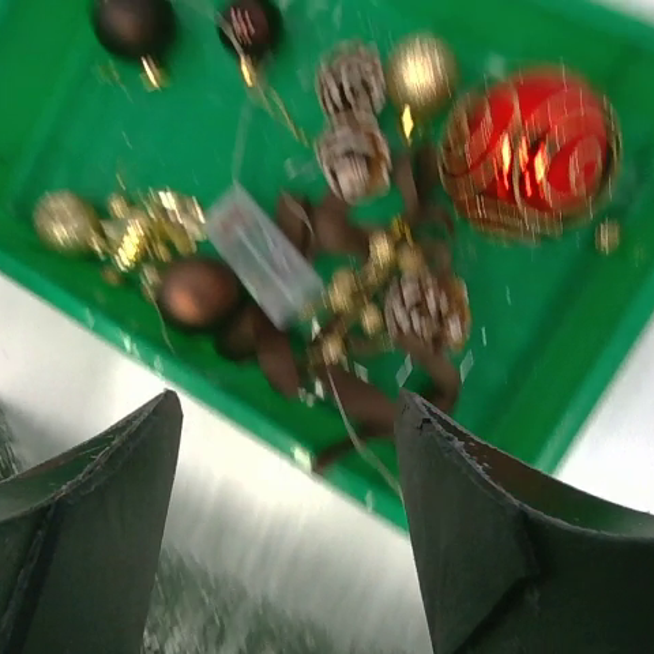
Question: Name the object, the green tray at column 33, row 123 or the gold ball at column 420, row 68, that is farther from the gripper's fingertips.
Answer: The green tray.

Question: Given the dull brown ball at column 199, row 293, is the green tray at column 33, row 123 left or right of it in the image?
Answer: Left.

Question: Vertical direction only, in the image: which way is the dull brown ball at column 199, row 293 from the green tray at column 33, row 123, up or down?
Answer: Down.

